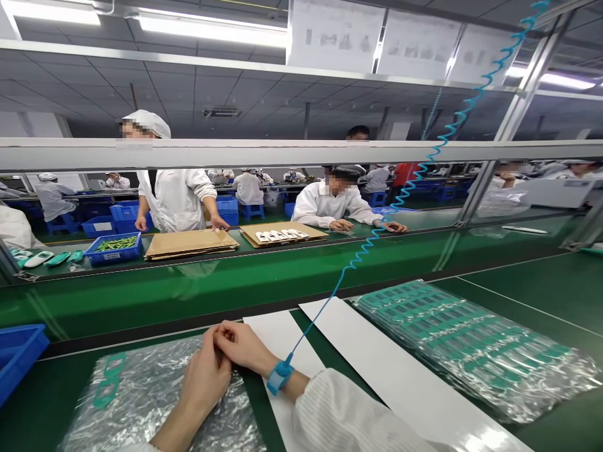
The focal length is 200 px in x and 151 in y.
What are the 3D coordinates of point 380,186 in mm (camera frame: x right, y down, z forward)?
(1710, -1238, 5271)

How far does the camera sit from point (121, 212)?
2.470 meters

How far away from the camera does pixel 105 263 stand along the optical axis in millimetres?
597

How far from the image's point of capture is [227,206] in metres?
2.924

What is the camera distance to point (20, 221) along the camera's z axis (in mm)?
649

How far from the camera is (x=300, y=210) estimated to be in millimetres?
1381

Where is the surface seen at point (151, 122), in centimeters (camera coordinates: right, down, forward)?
(-73.0, -69.4, 79.3)

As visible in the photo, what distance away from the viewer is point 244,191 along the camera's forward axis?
3.414 metres

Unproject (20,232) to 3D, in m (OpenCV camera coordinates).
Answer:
(-1.383, 0.046, 0.618)

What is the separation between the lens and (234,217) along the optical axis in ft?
10.867

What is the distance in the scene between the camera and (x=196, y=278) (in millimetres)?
1331

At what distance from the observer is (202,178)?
1.006m
